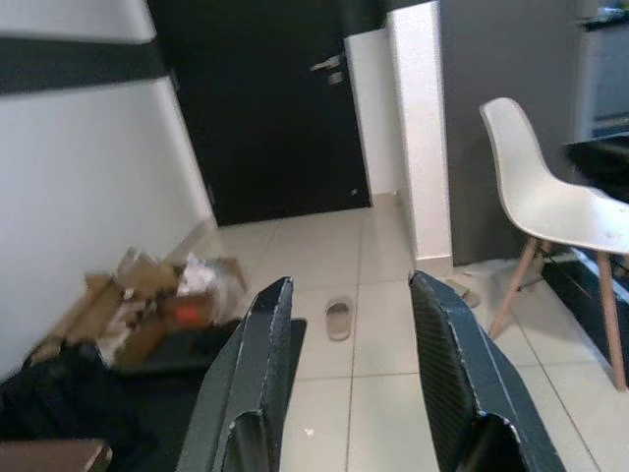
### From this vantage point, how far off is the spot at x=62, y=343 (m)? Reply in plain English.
The spot at x=62, y=343 sits about 1.073 m away.

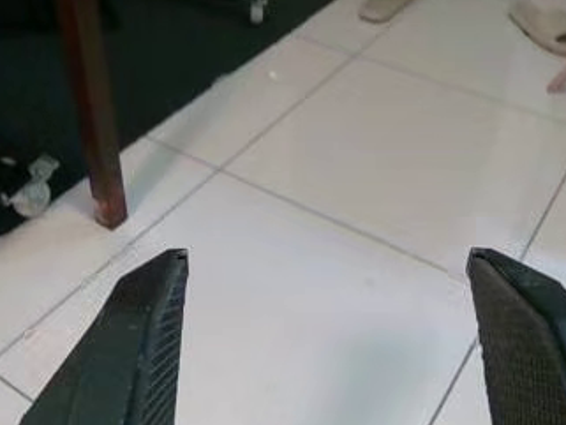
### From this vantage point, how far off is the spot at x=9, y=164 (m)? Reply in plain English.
The spot at x=9, y=164 sits about 1.061 m away.

